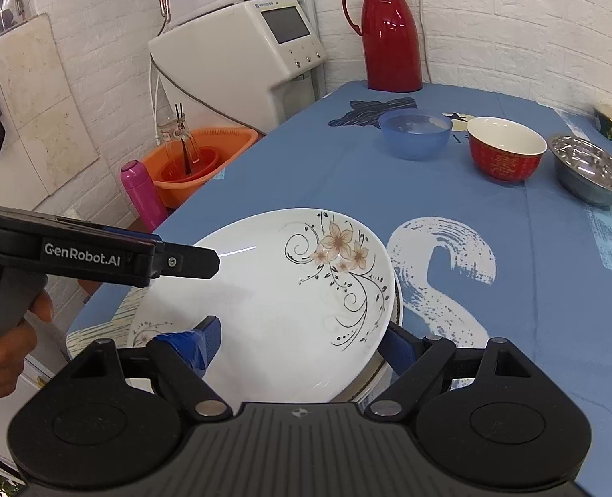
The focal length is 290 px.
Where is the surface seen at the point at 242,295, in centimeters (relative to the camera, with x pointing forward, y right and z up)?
(17.6, -3.8, -2.8)

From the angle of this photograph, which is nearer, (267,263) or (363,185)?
(267,263)

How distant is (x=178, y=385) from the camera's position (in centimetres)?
6.2

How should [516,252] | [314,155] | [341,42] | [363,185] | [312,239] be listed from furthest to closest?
[341,42] → [314,155] → [363,185] → [516,252] → [312,239]

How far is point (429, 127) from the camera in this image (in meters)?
0.388

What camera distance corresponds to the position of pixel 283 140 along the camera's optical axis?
0.479 metres

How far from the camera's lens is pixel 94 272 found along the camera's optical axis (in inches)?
4.11

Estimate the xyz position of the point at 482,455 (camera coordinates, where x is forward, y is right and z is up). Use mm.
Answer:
(38, 32, -38)

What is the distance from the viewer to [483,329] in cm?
18.8

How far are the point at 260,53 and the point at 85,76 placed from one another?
551mm

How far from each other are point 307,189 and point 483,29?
0.636m

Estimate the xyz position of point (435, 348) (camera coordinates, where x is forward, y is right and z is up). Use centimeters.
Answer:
(8.4, 4.1, -3.1)

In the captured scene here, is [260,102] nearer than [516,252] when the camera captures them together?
No

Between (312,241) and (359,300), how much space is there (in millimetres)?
53

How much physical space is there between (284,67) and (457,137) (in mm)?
414

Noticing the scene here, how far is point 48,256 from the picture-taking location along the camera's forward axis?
8.7 cm

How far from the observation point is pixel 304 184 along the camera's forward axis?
0.365 meters

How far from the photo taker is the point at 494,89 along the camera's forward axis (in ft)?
1.872

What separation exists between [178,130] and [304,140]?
40.5 centimetres

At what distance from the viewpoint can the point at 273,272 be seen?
7.14 inches

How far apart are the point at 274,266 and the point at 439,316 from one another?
128 millimetres

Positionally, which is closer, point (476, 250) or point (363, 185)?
point (476, 250)

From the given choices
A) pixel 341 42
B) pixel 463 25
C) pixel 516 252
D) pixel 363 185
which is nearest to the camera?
pixel 516 252
